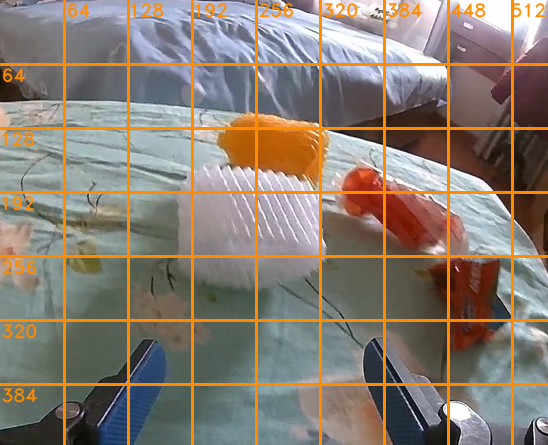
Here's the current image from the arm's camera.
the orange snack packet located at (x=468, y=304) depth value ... 0.189 meters
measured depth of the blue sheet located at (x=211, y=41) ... 0.473 meters
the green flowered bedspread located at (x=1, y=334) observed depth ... 0.126 meters
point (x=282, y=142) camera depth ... 0.242 meters
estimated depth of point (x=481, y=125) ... 2.194 meters
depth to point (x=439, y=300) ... 0.221 meters
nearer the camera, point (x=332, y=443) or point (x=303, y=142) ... Point (x=332, y=443)
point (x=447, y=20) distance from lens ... 1.463 meters
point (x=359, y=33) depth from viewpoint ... 1.530 meters
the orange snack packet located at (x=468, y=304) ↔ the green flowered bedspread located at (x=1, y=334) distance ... 0.271 meters
